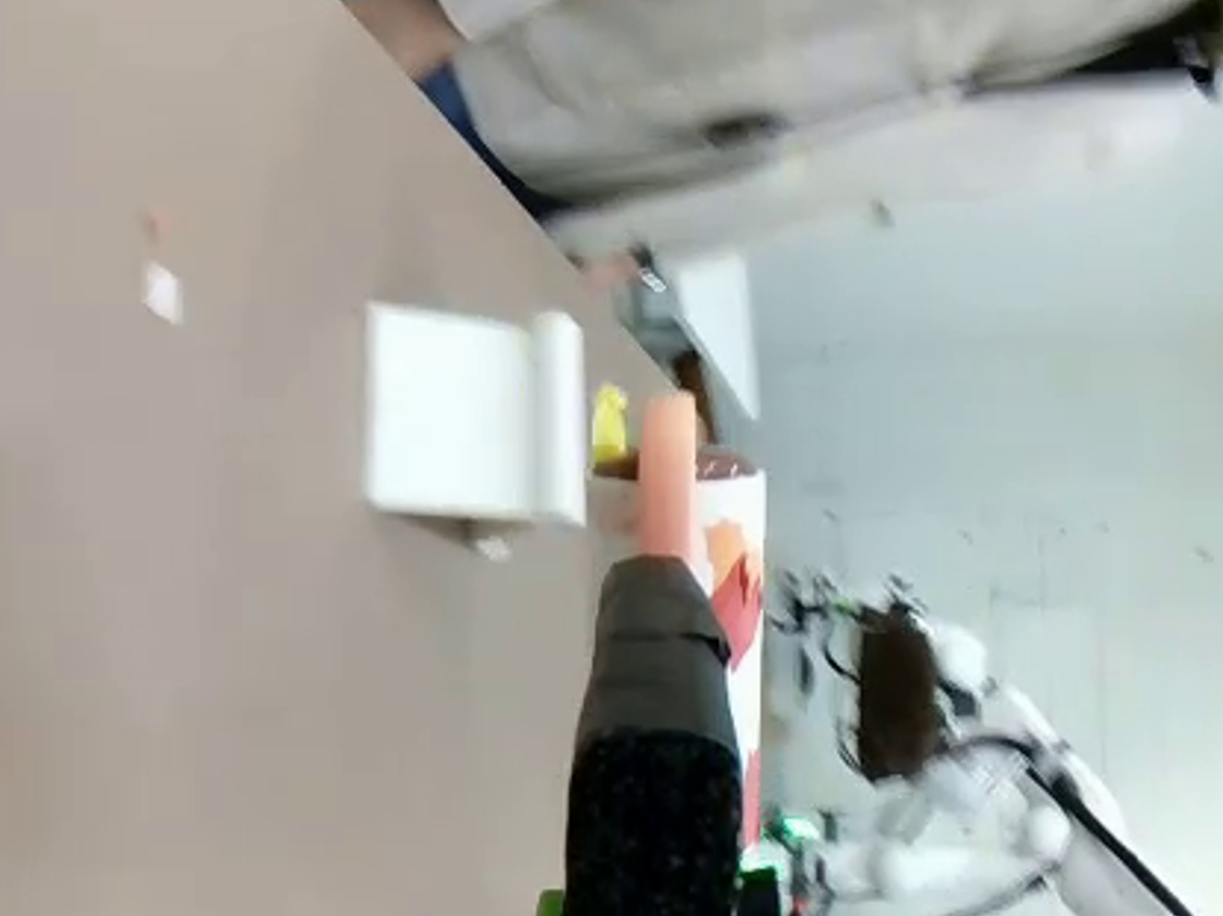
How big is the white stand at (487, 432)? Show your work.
True size ~ 11.2 cm
Opposite edges: (366, 429), (583, 436)
Size in the image = sqrt((583 - 366)**2 + (436 - 429)**2) = 217 px
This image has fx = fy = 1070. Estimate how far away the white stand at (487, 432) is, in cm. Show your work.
Distance from the camera = focal length * true size / size in the image = 1070 * 11.2 / 217 = 55.2 cm
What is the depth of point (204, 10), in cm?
38.9
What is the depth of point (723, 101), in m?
0.736
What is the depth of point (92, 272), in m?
0.333
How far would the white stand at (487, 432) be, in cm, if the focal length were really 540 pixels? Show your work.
Distance from the camera = focal length * true size / size in the image = 540 * 11.2 / 217 = 27.9 cm
